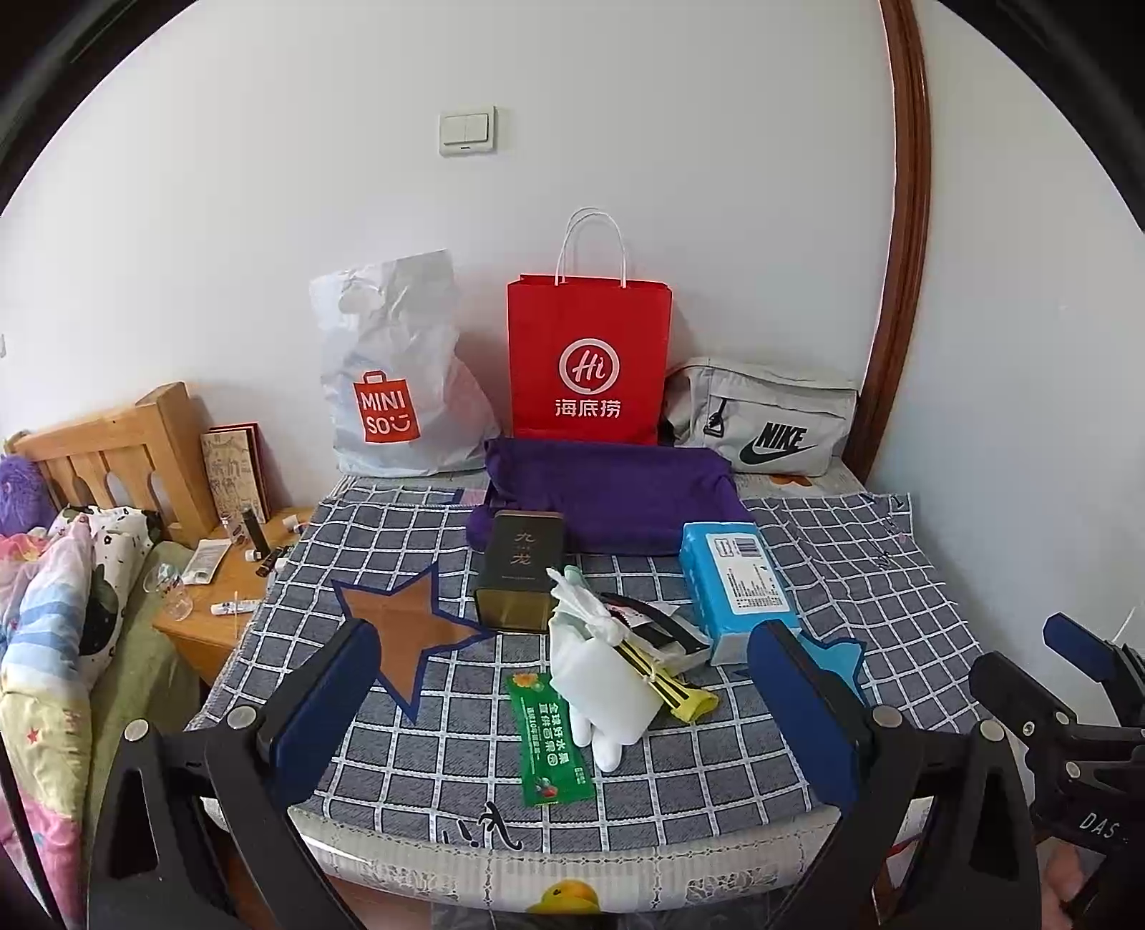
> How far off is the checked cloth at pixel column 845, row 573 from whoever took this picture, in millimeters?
The checked cloth at pixel column 845, row 573 sits about 491 millimeters away.
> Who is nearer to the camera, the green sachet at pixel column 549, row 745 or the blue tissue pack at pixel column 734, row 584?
It looks like the green sachet is nearer.
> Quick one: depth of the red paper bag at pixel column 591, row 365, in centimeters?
The depth is 60.9 centimeters.
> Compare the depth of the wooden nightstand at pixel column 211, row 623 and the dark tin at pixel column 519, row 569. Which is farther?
The farther one is the wooden nightstand.
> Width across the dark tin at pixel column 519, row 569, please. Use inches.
Looks like 2.6 inches.
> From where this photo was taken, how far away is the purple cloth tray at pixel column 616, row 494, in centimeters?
Its depth is about 61.9 centimeters.
